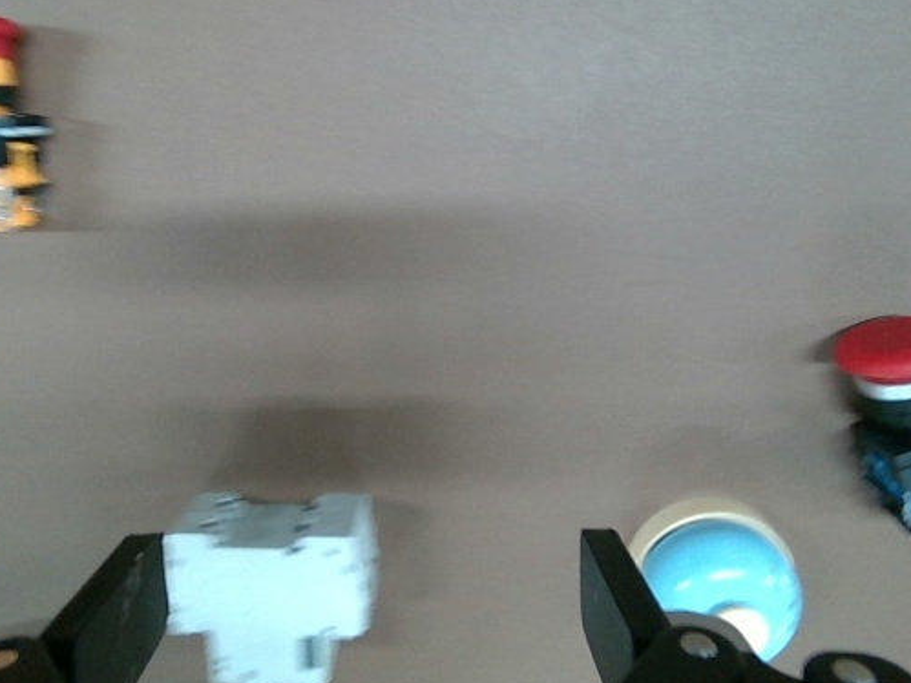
Which has less clearance from the photo's bottom edge, the red pushbutton at pixel x=895, y=351 or the white breaker at pixel x=274, y=579?
The white breaker
If the red pushbutton at pixel x=895, y=351 and the white breaker at pixel x=274, y=579 traded places, would the white breaker at pixel x=274, y=579 end up to the right or left of the red pushbutton at pixel x=895, y=351?
Right
If the white breaker at pixel x=274, y=579 were slid right in the camera's view with the gripper held still, would the two get closer?
Yes
If the picture were mirrored top-to-bottom, would the white breaker at pixel x=274, y=579 then sit nearer the top edge than the red pushbutton at pixel x=895, y=351?
Yes
Pulling the red pushbutton at pixel x=895, y=351 toward the side edge of the photo it's farthest from: right or left?
Left
